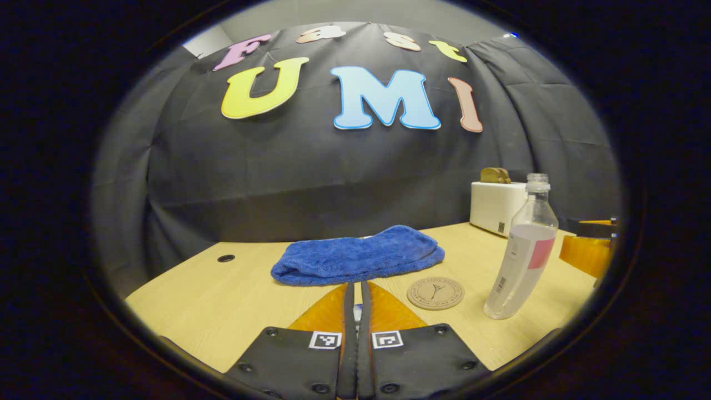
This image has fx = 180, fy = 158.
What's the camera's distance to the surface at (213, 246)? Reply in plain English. About 19.5 inches.
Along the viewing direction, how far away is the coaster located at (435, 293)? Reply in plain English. Roughly 8.7 inches from the viewpoint.
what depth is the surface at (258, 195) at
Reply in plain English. Its depth is about 20.3 inches.
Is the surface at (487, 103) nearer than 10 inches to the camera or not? nope
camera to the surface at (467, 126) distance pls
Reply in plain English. 20.8 inches, roughly.
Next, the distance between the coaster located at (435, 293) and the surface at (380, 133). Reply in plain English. They're about 20.3 inches apart.
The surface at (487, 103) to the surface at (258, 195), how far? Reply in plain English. That's roughly 41.0 inches.
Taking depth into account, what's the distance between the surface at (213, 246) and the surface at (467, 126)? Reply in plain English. It's about 43.5 inches.
